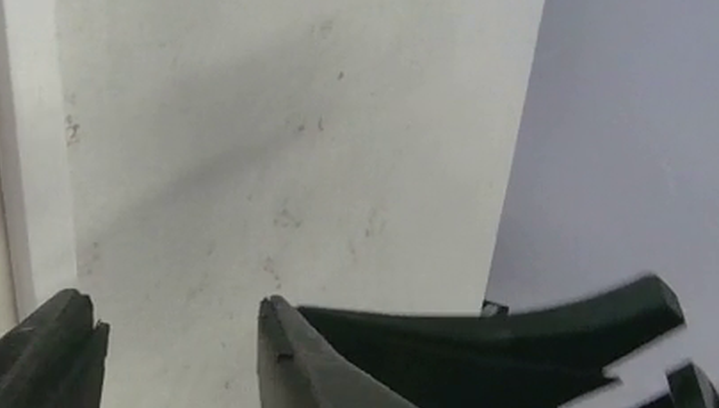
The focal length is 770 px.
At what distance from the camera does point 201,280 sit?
38.2 cm

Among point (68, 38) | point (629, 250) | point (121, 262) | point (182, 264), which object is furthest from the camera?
point (629, 250)

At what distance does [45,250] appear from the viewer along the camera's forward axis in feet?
0.93

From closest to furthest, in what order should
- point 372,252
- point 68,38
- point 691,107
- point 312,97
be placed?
point 68,38 → point 312,97 → point 372,252 → point 691,107

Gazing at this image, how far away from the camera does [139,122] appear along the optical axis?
309 mm

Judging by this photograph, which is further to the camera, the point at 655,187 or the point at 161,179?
the point at 655,187

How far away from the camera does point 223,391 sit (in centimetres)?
43.5

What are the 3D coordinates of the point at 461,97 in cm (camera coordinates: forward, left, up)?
(59.5, -7.1, 7.8)

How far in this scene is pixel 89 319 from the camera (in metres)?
0.13

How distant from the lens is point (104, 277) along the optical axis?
318 millimetres

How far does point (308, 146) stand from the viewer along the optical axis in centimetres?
43.2

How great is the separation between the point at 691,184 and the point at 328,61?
44.0cm

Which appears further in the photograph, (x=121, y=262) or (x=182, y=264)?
(x=182, y=264)

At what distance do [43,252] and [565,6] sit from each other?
0.58 m

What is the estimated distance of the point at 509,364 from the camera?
25.2 centimetres

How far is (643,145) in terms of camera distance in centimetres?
74.6

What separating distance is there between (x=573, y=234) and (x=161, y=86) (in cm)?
57.4

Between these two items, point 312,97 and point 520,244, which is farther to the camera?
point 520,244

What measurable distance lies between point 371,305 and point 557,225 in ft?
0.99

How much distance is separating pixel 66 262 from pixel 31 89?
76mm

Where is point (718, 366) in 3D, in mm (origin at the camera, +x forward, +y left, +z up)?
(779, -321, -150)

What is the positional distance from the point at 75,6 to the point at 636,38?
0.57 metres

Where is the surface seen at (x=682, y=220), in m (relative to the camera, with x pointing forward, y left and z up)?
(0.751, -0.279, -0.015)
